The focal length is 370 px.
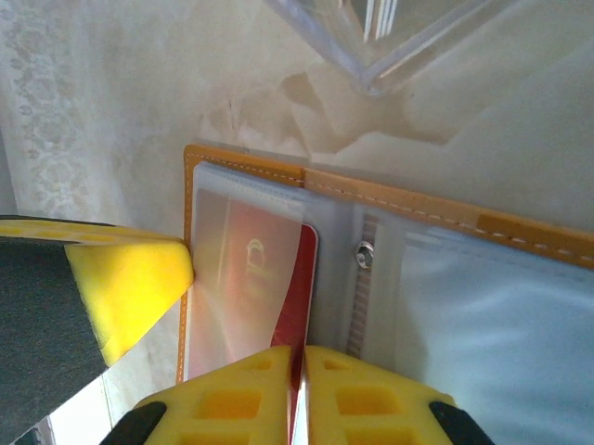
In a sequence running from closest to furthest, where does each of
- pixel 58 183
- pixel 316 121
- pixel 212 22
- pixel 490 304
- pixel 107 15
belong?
1. pixel 490 304
2. pixel 316 121
3. pixel 212 22
4. pixel 107 15
5. pixel 58 183

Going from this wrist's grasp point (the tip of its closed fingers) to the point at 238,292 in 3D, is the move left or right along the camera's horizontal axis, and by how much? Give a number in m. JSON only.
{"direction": "left", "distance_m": 0.019}

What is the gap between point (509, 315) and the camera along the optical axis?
0.063 metres

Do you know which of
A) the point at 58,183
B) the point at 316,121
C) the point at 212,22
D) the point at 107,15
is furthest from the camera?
the point at 58,183

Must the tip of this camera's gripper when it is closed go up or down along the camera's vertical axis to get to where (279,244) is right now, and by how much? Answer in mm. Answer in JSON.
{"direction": "up", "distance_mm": 31}

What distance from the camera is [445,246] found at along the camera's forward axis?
6.9 cm

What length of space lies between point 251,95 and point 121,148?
106 millimetres

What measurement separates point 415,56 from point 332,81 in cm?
2.1

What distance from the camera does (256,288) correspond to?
0.105 meters

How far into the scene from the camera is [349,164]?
0.277 ft

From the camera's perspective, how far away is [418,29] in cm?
6.7

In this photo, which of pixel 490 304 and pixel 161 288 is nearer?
pixel 490 304

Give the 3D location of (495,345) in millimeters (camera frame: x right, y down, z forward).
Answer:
(36, 21, 65)

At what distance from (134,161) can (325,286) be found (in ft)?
0.414

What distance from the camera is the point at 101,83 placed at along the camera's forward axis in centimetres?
18.3

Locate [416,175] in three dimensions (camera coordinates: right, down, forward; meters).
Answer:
(0.024, -0.010, 0.073)

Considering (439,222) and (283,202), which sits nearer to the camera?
(439,222)

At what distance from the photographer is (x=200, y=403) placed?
0.064 metres

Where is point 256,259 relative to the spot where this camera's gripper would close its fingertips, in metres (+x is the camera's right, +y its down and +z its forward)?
(-0.012, -0.026, 0.010)

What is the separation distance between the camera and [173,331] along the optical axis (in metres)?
0.175

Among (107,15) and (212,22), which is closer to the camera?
(212,22)

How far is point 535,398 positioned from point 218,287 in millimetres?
90

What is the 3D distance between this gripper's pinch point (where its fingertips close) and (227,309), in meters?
0.035

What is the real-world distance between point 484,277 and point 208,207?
84mm

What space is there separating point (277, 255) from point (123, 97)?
12.2 cm

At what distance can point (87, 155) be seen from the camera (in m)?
0.219

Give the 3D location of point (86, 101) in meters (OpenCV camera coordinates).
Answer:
(-0.118, -0.070, 0.203)
